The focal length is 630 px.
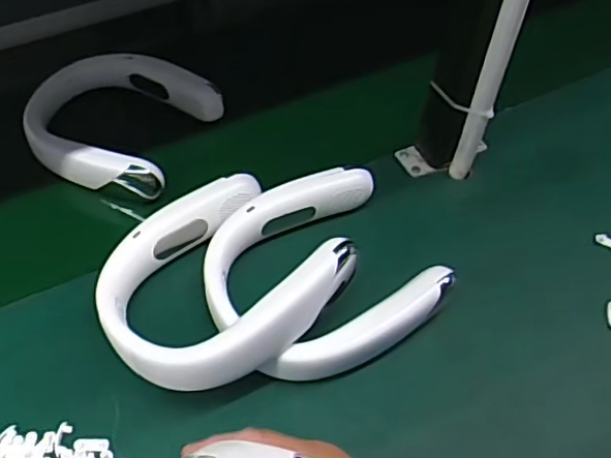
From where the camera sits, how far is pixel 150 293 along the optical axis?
2.038 ft

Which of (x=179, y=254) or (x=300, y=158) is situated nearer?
(x=179, y=254)

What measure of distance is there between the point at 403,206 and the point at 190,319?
0.283 meters

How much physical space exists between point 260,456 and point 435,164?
551mm

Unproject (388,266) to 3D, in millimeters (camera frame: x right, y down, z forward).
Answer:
(82, 37, 639)

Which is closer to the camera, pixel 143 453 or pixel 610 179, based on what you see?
pixel 143 453

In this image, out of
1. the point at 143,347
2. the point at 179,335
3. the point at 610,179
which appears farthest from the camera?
the point at 610,179

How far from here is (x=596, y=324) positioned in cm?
67.7

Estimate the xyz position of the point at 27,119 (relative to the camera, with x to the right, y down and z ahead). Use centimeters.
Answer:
(-33.3, -13.1, 72.8)

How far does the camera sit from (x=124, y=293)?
574 mm

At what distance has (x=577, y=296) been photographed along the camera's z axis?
71.0 centimetres

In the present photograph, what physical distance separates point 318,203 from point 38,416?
33.0 cm

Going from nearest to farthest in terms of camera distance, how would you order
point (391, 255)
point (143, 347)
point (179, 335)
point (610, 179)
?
point (143, 347)
point (179, 335)
point (391, 255)
point (610, 179)

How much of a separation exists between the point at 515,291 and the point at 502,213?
0.097m

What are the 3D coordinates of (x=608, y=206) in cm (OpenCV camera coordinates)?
(33.1, -2.6, 72.1)

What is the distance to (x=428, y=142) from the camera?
29.18 inches

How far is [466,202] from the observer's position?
0.800 metres

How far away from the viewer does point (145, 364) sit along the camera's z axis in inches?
20.10

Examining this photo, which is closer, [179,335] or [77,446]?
[77,446]

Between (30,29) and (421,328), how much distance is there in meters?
0.710

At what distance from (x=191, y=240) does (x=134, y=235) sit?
0.057m

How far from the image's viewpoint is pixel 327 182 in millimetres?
653

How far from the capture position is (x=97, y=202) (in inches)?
27.68
